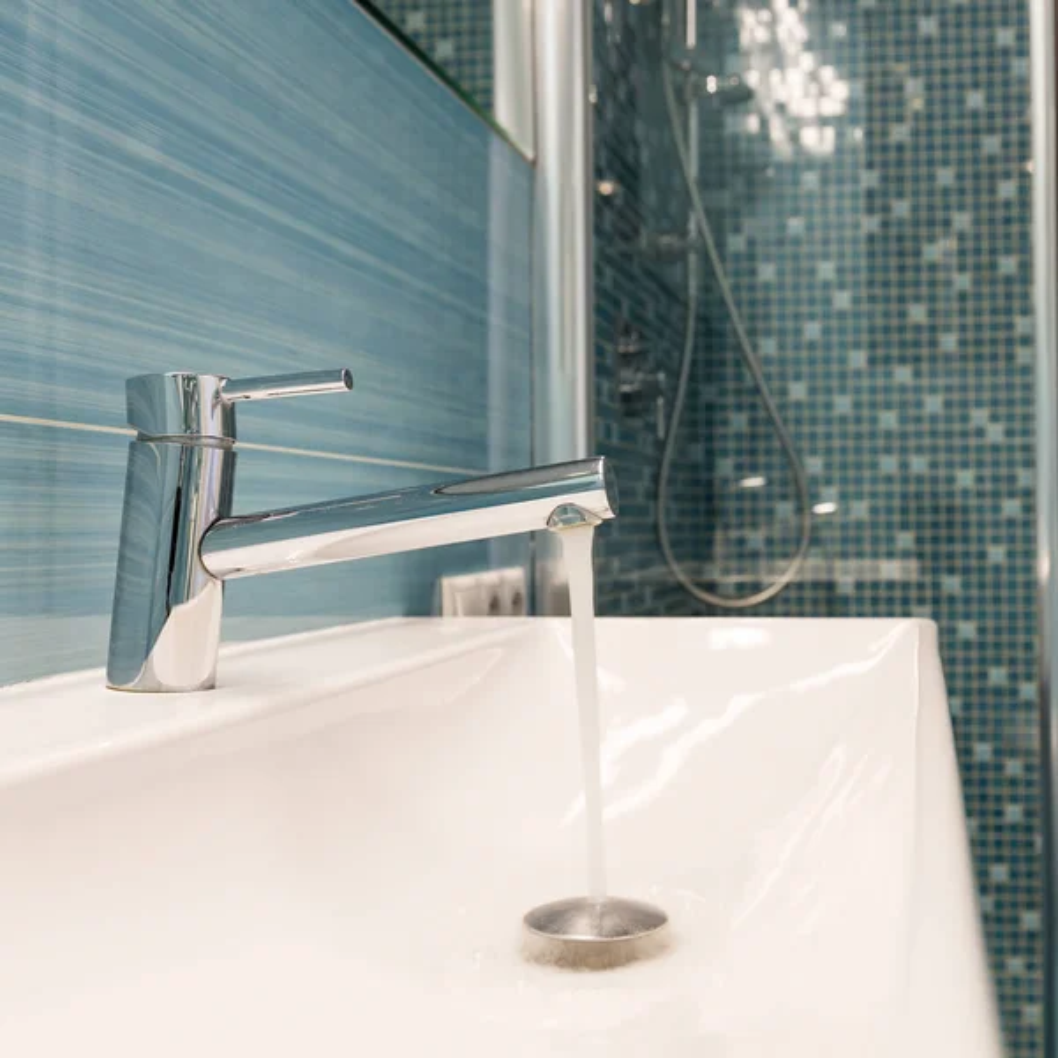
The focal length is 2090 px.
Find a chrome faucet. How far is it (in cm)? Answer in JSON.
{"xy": [283, 538], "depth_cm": 74.1}
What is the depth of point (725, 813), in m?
0.83
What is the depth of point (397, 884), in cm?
75.3
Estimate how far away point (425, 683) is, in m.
0.83
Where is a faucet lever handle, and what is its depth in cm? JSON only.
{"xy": [214, 401], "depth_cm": 73.4}
